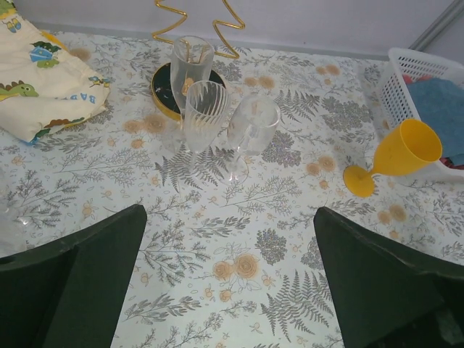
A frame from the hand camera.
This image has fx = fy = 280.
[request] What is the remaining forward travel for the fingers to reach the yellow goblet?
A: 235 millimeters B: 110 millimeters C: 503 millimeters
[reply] A
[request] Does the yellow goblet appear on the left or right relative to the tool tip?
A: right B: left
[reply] A
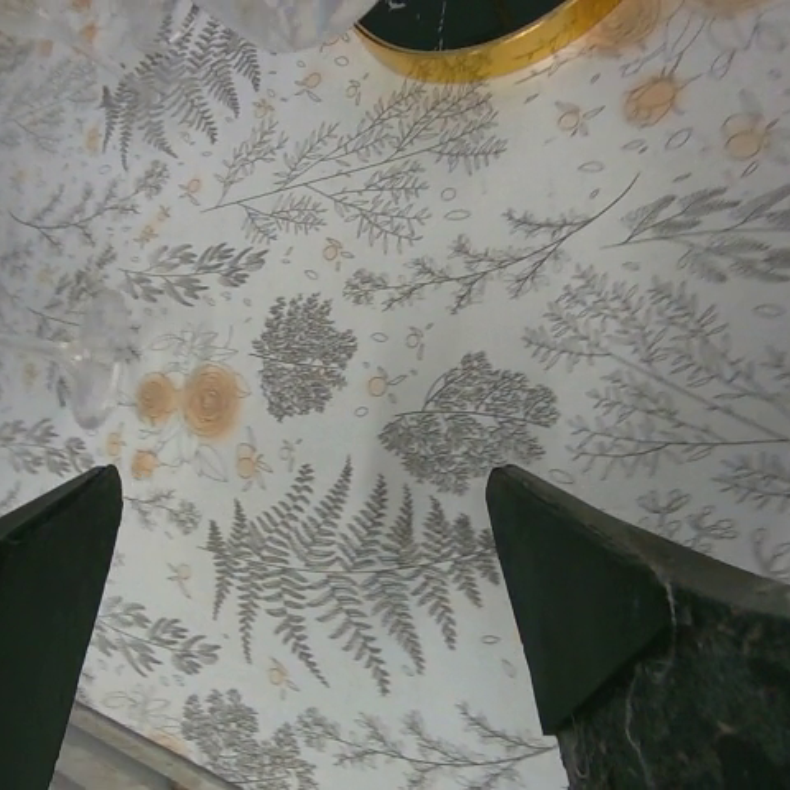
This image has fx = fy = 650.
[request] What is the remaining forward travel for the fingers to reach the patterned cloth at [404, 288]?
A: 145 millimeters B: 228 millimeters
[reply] A
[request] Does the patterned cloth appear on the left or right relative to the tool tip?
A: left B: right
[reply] B
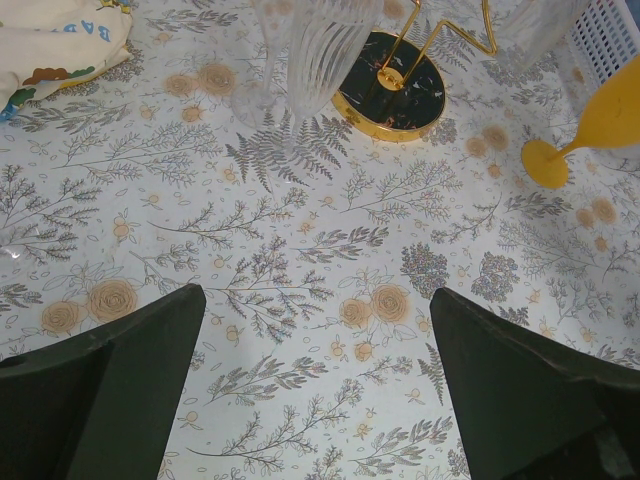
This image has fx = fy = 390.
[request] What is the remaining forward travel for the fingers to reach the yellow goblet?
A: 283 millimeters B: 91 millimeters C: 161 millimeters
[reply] A
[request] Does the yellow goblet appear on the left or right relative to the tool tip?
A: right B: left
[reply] A
